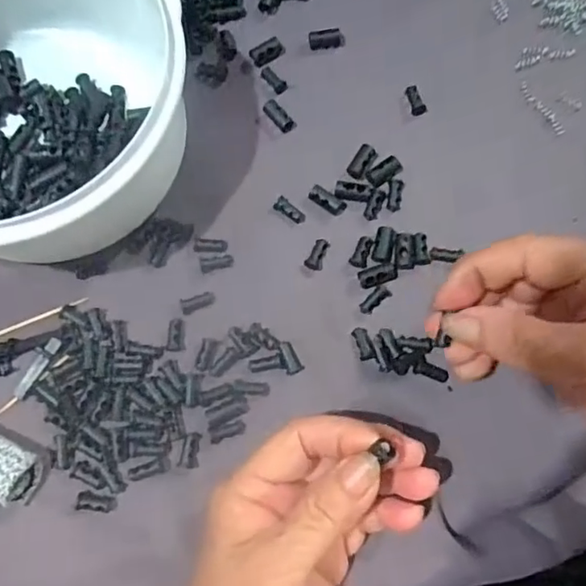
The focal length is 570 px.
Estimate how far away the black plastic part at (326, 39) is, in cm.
32.7
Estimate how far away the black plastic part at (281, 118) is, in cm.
31.7
